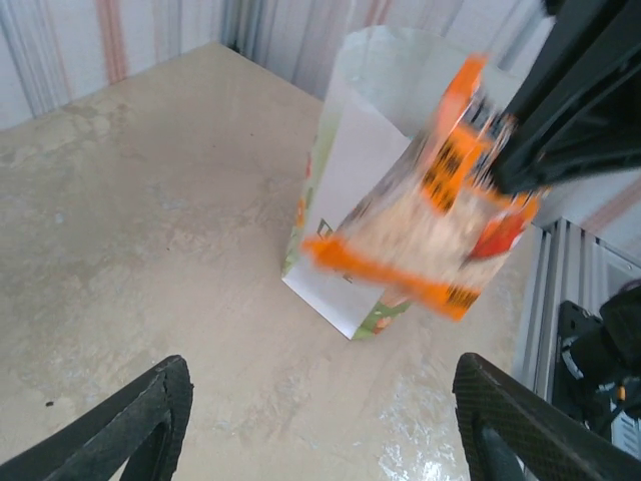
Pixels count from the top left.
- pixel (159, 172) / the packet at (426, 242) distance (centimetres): 47.2
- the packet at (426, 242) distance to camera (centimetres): 13.0
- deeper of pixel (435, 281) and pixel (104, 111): pixel (104, 111)
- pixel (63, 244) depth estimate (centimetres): 42.2
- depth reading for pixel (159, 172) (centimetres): 52.3
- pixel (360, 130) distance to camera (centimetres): 29.7
